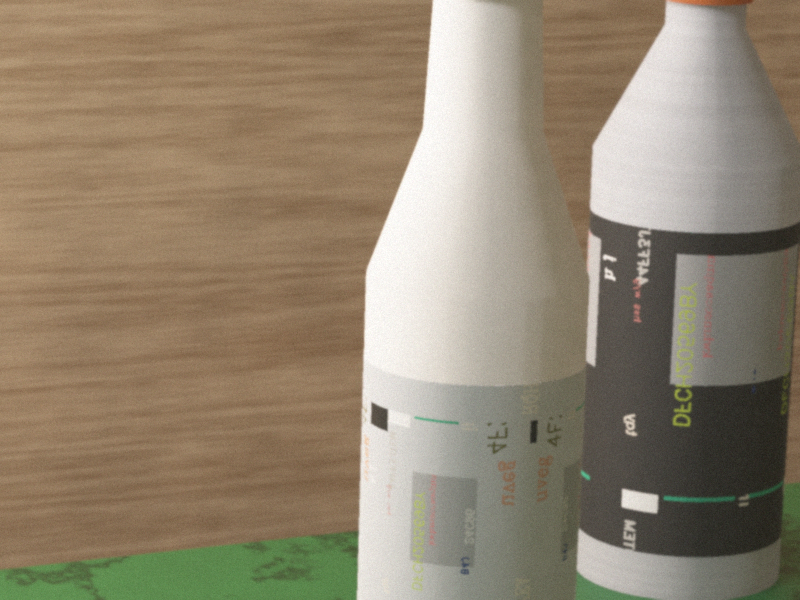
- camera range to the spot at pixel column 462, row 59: 724 millimetres.
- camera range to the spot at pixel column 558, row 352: 734 millimetres.
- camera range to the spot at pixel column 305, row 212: 1290 millimetres.
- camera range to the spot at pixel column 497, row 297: 722 millimetres.
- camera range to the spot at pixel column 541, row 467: 738 millimetres.
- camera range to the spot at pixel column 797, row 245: 914 millimetres.
